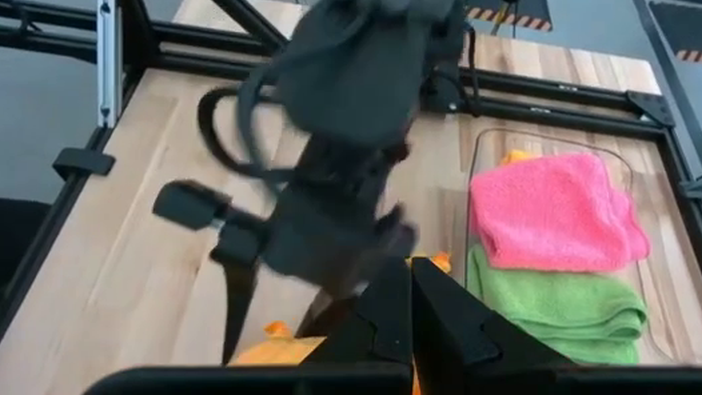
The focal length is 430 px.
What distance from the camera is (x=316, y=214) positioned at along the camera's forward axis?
22.4 cm

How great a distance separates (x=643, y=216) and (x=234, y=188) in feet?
1.670

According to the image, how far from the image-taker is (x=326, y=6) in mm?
201

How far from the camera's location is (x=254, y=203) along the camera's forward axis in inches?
19.68

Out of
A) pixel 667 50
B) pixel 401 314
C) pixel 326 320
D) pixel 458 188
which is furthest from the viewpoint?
pixel 667 50

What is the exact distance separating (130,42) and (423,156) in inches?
15.75

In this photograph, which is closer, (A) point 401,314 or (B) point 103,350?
(A) point 401,314

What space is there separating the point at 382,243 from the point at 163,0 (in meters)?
0.603

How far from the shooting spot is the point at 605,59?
2.264 ft

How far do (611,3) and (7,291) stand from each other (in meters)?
2.804

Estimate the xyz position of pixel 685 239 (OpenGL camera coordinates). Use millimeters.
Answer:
(418, -53, -510)

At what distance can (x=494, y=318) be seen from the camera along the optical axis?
7.1cm

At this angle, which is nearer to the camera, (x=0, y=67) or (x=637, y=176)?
(x=637, y=176)

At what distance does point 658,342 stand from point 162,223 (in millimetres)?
553

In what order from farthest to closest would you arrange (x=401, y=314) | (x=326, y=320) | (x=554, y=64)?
(x=554, y=64)
(x=326, y=320)
(x=401, y=314)

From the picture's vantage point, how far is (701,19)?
2273 mm

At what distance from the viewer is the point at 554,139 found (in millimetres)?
587

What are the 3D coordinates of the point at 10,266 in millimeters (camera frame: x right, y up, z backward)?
(-338, -69, -444)

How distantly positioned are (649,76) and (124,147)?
782 millimetres

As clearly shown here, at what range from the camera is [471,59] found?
64.1cm

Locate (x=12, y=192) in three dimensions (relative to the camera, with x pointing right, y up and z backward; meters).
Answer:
(-1.055, 0.014, -1.396)

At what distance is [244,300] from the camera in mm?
280
